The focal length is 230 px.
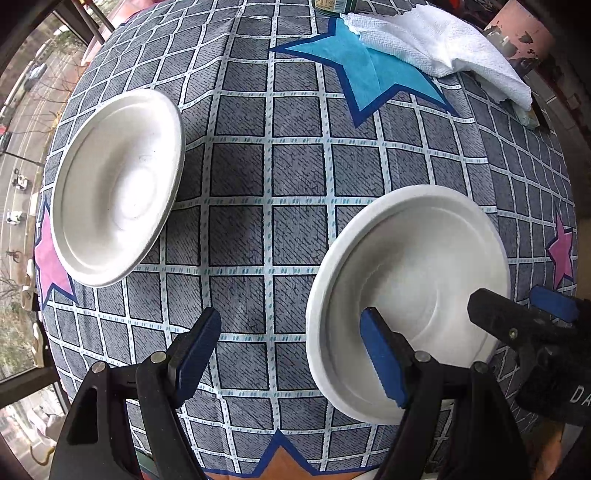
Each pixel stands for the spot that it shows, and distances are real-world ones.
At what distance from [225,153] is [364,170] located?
111mm

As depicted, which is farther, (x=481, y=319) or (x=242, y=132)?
(x=242, y=132)

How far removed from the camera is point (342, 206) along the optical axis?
0.16m

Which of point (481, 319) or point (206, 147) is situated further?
point (206, 147)

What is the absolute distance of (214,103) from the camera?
165 mm

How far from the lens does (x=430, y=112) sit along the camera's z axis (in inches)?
6.34

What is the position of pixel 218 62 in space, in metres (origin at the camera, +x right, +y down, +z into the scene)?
(-0.076, -0.193, 0.165)

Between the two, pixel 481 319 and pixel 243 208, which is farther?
pixel 243 208

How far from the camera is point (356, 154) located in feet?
0.54

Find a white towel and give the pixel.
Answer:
(436, 48)

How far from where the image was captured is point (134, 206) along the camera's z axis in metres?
0.15

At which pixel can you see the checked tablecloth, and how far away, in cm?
(295, 166), 16.6 cm

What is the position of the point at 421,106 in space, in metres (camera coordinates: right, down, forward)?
(0.126, -0.139, 0.162)

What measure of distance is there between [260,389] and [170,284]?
0.11 metres

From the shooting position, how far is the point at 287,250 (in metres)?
0.16

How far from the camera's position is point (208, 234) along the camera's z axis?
0.17 meters

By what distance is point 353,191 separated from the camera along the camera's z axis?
16.3cm

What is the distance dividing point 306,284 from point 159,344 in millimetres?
143

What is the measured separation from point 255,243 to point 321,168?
75 mm
